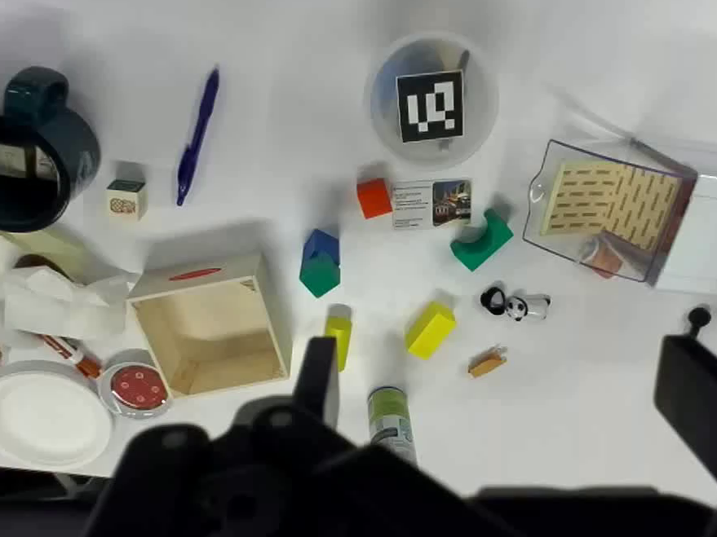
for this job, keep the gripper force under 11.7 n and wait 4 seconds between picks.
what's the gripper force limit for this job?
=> the gripper force has to stay under 11.7 n.
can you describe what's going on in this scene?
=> it's a view looking down at an assortment of small items spread out, including toy blocks, a pen, a dark mug and a few containers. black gripper parts stick into view along the bottom and right edges. nothing seems to be held at the moment.
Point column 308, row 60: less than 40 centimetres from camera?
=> No
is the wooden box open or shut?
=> it's open, with its inside showing.
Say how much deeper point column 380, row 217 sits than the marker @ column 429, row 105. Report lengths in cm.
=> 13.8 centimetres
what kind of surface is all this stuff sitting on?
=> it's all on a plain white surface, like a tabletop.
